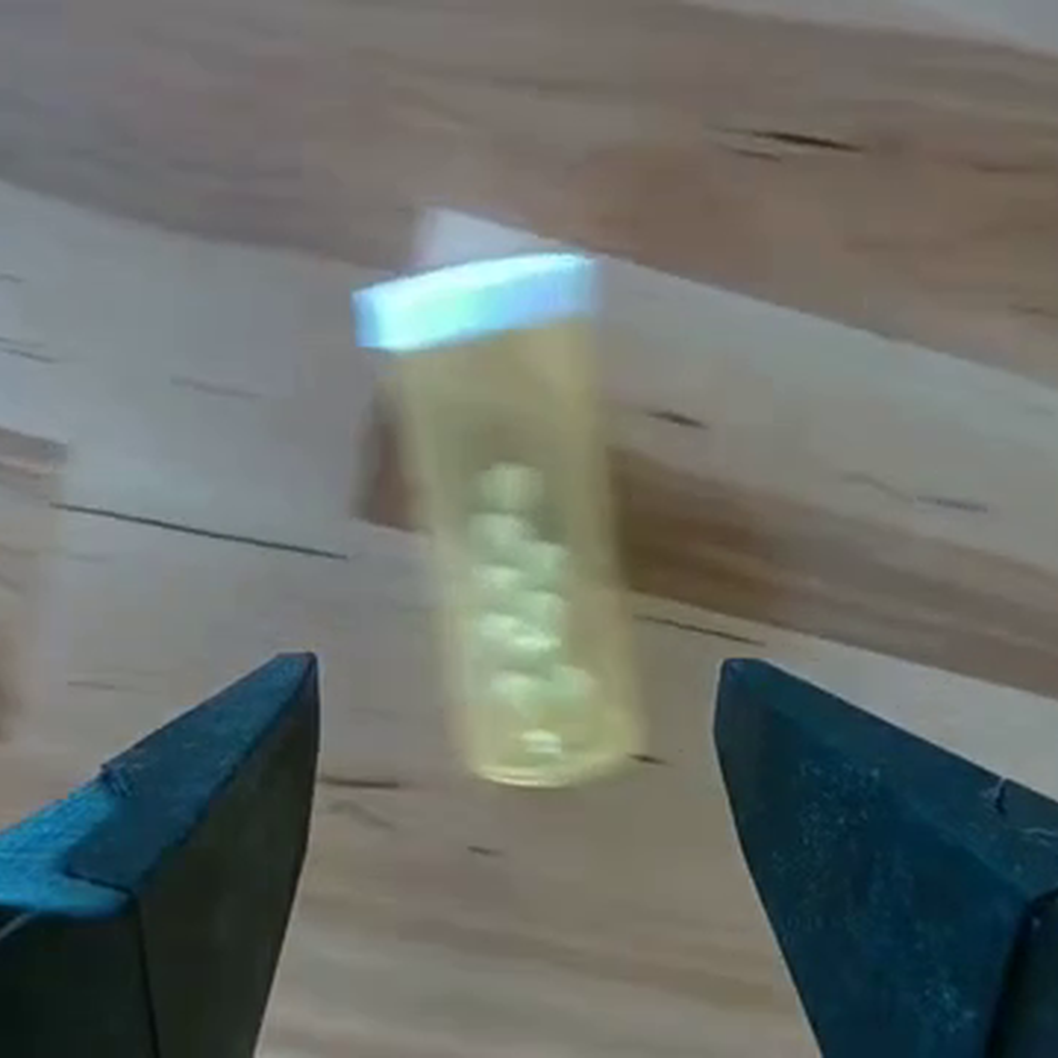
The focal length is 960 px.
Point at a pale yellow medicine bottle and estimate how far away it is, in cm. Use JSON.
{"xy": [512, 530], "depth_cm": 12.8}
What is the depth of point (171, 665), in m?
0.13
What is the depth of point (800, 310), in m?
0.13
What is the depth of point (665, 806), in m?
0.14
